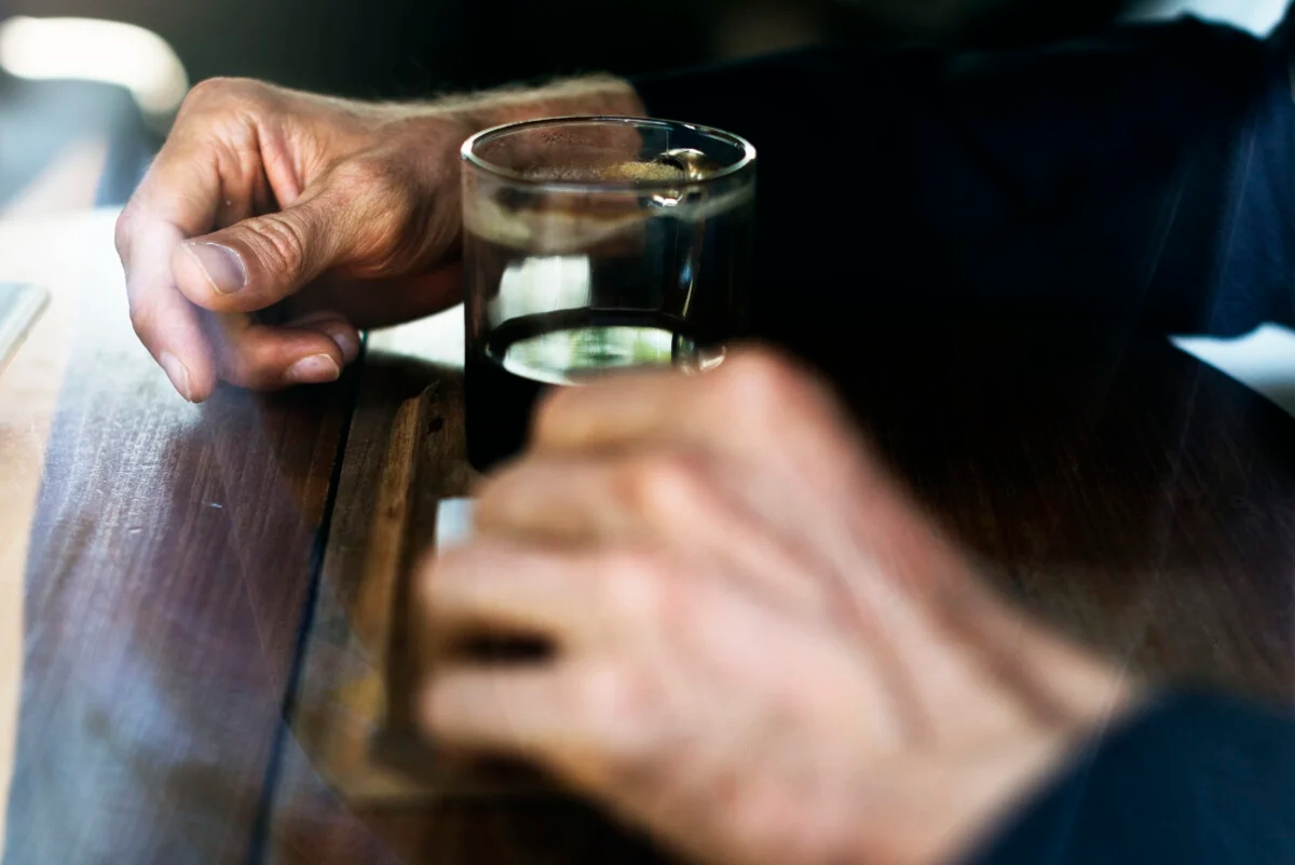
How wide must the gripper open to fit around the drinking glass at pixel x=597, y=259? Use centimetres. About 8.8 cm across.
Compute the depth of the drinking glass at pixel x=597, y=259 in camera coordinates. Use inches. The depth is 19.9 in.
